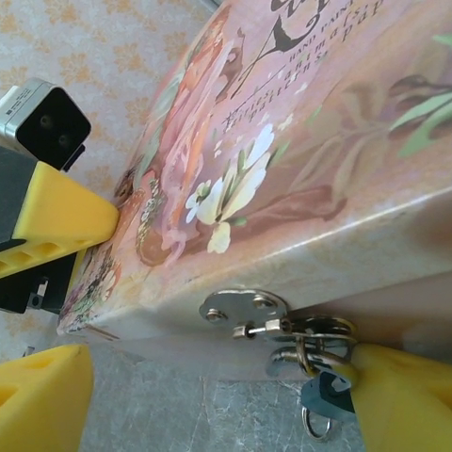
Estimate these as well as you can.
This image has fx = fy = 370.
offset fingertips→the hasp at (242,306), gripper frame, all three axes
A) right by 0.004m, then down by 0.025m, then back by 0.010m B) right by 0.004m, then up by 0.025m, then back by 0.010m

B

Identify whether the padlock at (322,394) is left or right of the gripper in the image.
A) left B) right

B

I'm aiming for the pink box at (338,169): left or right from here?
A) left B) right

B

Say whether I should move up or down, in my camera's view, to point at the padlock at (322,394).
A) up B) down

B

Tell me the up/down offset of the pink box at (338,169) relative to the end effector's line of sight in the wrist image.
A) up by 0.056m B) down by 0.056m

A

I want to know how far the padlock at (322,394) is from the camera.
A) 0.107m B) 0.229m

A

